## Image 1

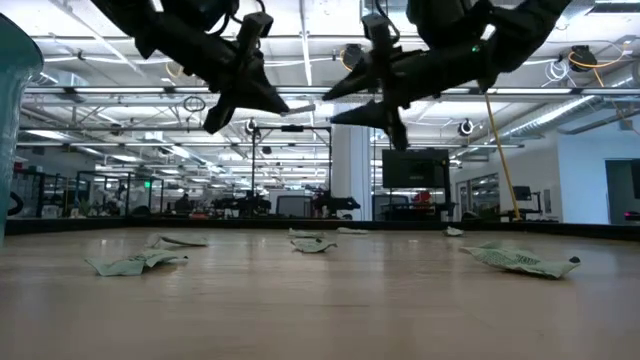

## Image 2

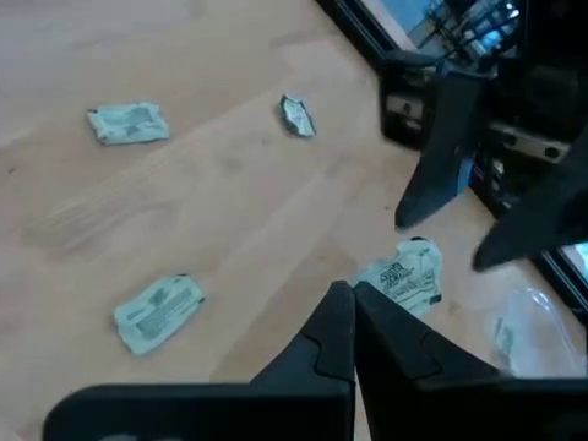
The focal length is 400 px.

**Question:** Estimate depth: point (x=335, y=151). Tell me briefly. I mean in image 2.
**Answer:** 42.9 centimetres or so.

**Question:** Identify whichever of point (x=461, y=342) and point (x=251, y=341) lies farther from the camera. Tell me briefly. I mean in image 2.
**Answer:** Point (x=461, y=342) lies farther out.

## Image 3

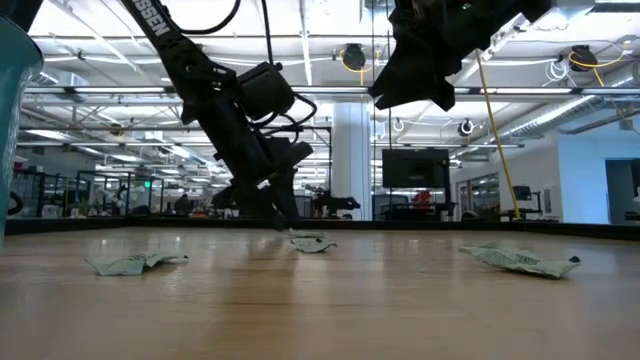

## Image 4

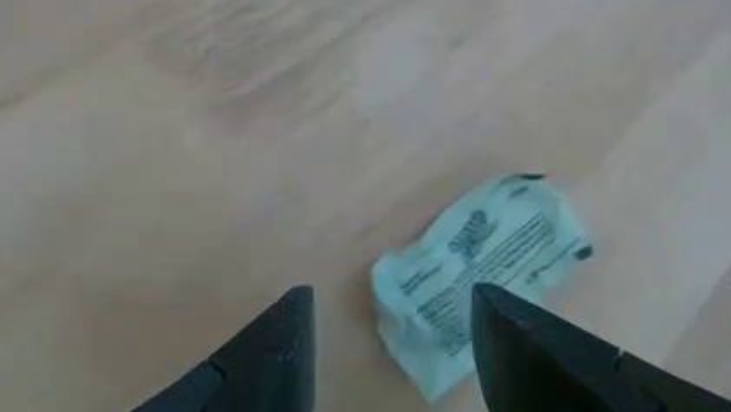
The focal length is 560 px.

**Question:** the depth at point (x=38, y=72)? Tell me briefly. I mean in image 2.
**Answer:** Looks like 27.9 centimetres.

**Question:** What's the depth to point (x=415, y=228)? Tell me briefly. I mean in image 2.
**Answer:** I'd estimate 45.2 centimetres.

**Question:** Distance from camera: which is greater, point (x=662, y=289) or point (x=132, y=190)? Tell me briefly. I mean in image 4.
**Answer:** Point (x=662, y=289), I'd say.

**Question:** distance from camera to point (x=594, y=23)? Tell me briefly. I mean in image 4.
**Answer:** Looks like 16.1 centimetres.

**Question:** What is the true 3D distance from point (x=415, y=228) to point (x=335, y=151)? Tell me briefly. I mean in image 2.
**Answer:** They're about 13.0 centimetres apart.

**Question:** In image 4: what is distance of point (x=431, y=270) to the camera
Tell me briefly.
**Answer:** 12.7 centimetres or so.

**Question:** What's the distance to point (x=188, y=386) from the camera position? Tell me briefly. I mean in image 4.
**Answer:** 6.6 centimetres from the camera.

